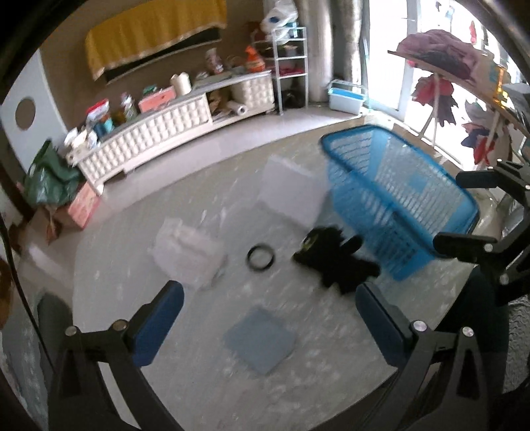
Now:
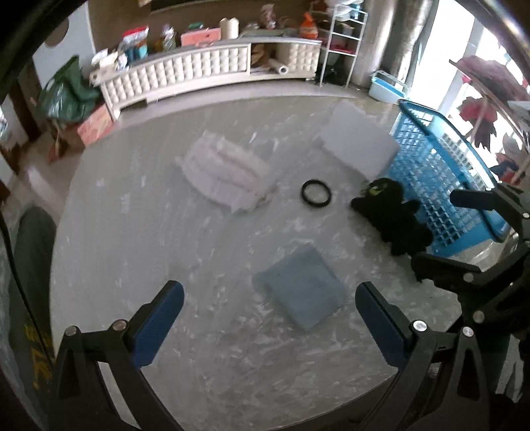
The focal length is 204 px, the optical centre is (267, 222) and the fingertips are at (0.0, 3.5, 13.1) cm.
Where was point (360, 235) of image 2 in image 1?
[306, 284]
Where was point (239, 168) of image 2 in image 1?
[194, 252]
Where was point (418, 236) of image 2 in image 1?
[363, 270]
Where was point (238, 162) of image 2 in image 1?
[192, 247]
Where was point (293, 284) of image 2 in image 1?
[250, 339]
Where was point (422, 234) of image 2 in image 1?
[366, 268]
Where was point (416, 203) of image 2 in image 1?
[358, 240]
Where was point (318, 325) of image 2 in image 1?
[275, 368]
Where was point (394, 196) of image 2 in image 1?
[327, 244]
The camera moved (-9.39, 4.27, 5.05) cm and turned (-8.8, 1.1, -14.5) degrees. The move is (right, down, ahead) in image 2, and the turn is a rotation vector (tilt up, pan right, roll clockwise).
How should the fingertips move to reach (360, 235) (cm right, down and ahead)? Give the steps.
In image 1: (306, 284)
Lens distortion: too large to triangulate
Depth by eye ~ 25.8 cm
Right of the camera ~ 12.8 cm
Down from the camera ~ 1.8 cm
Offset = (right, down, depth) - fingertips = (12.8, 1.8, 25.8) - (0.0, 3.5, 13.1) = (12.8, -1.7, 12.7) cm
Between the fingers? no
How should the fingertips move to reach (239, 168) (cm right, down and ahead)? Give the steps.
In image 1: (194, 252)
Lens distortion: too large to triangulate
Depth by eye ~ 27.3 cm
Right of the camera ~ -3.9 cm
Down from the camera ~ -7.5 cm
Offset = (right, down, depth) - fingertips = (-3.9, -7.5, 27.3) - (0.0, 3.5, 13.1) = (-3.9, -11.0, 14.2) cm
Between the fingers? no
